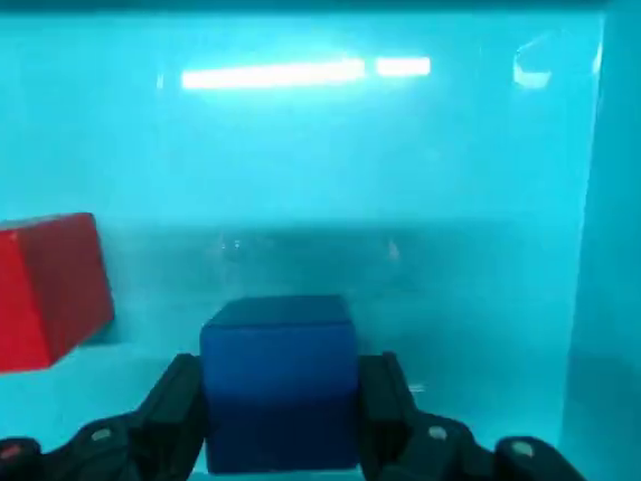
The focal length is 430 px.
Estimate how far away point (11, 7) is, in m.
0.171
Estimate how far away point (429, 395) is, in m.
0.199
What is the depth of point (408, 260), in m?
0.188
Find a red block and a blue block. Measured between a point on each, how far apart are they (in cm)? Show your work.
Red block: at (26, 293), depth ≈ 13.8 cm
Blue block: at (280, 382), depth ≈ 12.2 cm
Difference in the image plane ≈ 8.6 cm
Depth difference = 13.8 - 12.2 = 1.6 cm
Distance = √(difference in the image plane² + depth difference²) = √(8.6² + 1.6²) = 8.7 cm
